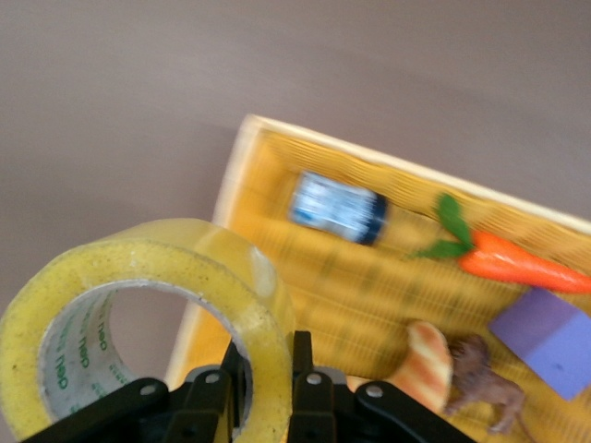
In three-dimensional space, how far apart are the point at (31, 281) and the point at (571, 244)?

approx. 36.8 cm

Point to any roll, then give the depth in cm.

(148, 313), 37.5 cm

